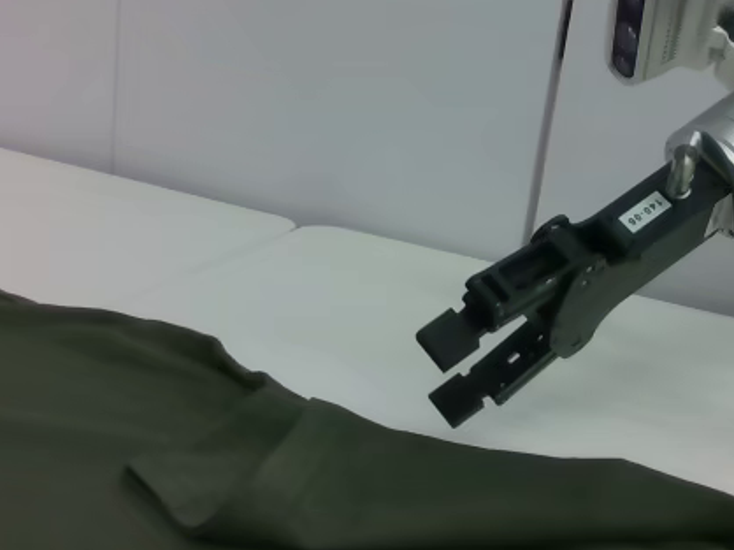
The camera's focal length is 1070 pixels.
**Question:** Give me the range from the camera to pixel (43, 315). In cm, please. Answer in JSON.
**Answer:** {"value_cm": 59.9}

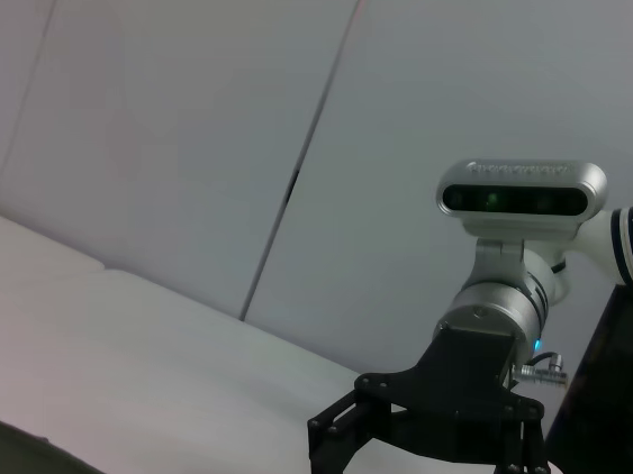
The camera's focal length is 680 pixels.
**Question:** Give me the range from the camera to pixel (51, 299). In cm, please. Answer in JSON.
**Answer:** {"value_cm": 70.1}

